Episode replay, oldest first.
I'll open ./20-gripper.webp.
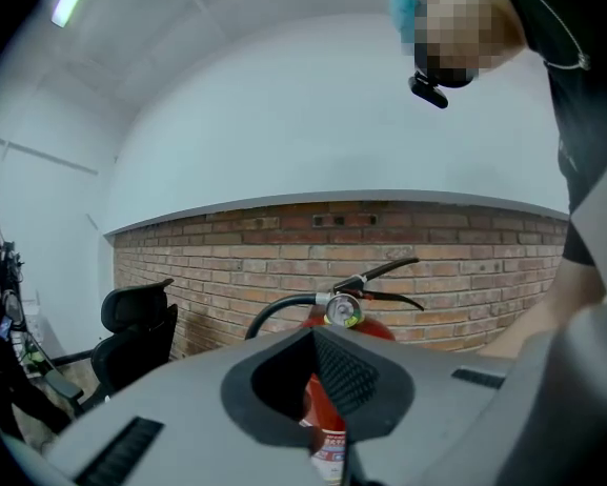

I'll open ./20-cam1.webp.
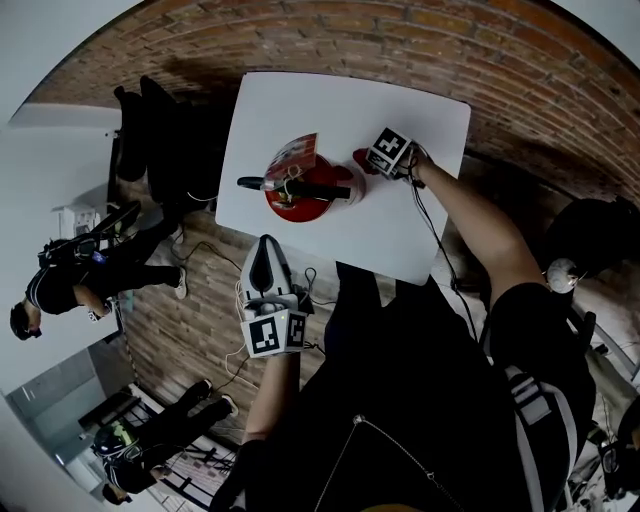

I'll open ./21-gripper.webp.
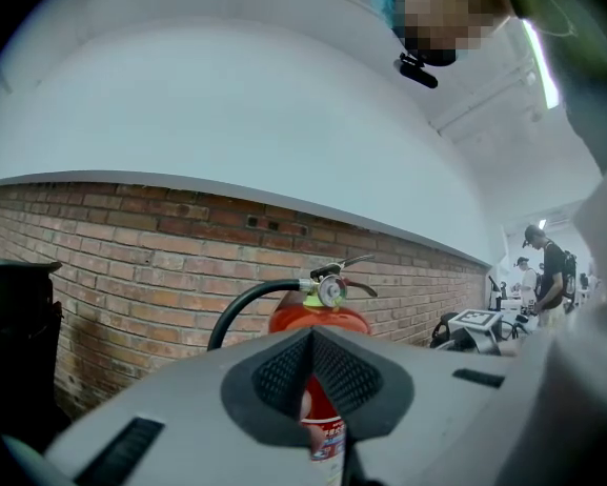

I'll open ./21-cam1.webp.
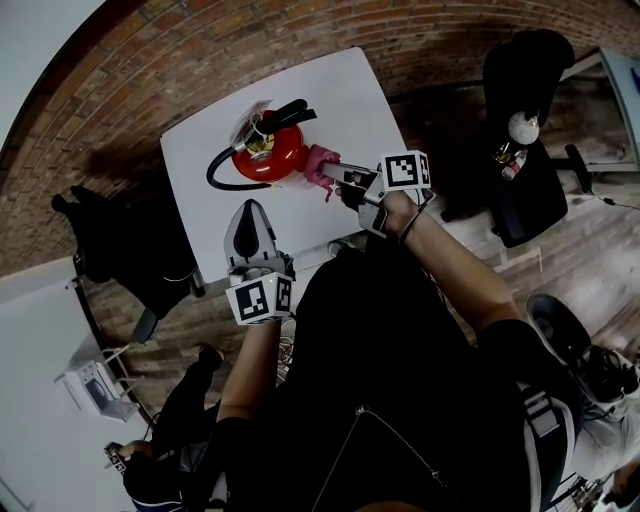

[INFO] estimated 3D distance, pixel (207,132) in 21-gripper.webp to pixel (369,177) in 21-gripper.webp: 24 in.
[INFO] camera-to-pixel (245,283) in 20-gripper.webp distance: 25 in.
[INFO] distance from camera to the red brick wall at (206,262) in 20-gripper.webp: 28 in.
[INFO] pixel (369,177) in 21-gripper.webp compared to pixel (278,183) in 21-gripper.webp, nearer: Pixel (278,183) in 21-gripper.webp.
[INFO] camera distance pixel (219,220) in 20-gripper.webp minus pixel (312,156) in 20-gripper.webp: 10 in.
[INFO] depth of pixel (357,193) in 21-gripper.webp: 22 in.
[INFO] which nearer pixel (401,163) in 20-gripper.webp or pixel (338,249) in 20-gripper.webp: Pixel (401,163) in 20-gripper.webp.
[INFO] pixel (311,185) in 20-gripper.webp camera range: 18 in.
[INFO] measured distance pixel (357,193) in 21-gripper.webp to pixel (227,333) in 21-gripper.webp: 26 in.
